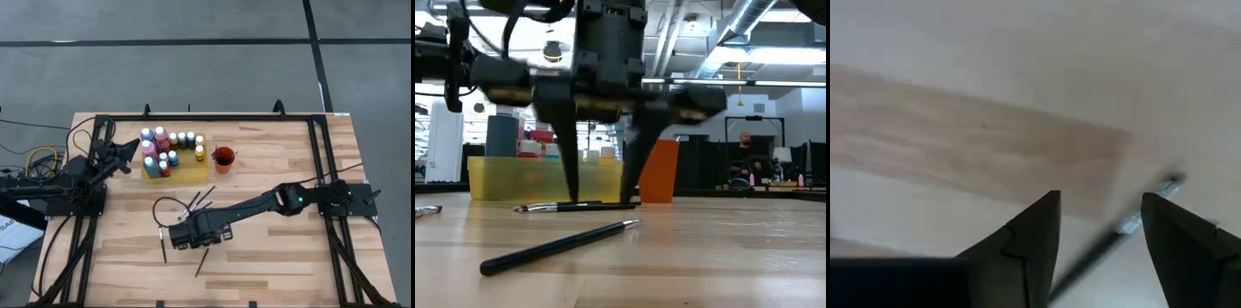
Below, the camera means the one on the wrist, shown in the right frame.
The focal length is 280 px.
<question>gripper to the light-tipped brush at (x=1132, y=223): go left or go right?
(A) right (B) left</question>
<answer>A</answer>
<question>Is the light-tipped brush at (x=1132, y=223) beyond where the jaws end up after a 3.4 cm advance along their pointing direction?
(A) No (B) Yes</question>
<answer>A</answer>
